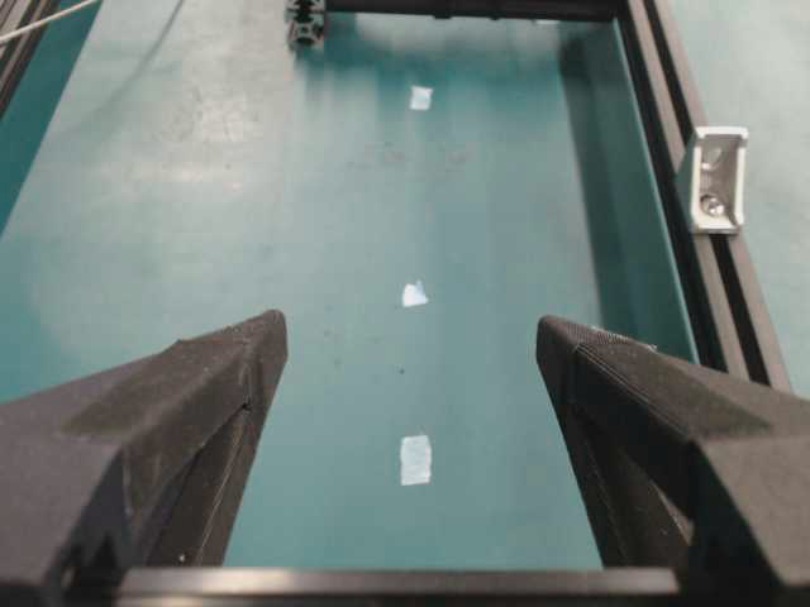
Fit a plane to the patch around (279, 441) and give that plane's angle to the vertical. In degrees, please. 90
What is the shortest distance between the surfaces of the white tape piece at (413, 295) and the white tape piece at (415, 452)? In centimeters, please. 6
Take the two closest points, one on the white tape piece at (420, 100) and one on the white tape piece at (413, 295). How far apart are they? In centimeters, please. 11
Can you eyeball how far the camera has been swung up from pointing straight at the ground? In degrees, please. 38
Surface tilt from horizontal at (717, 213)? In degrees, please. 8
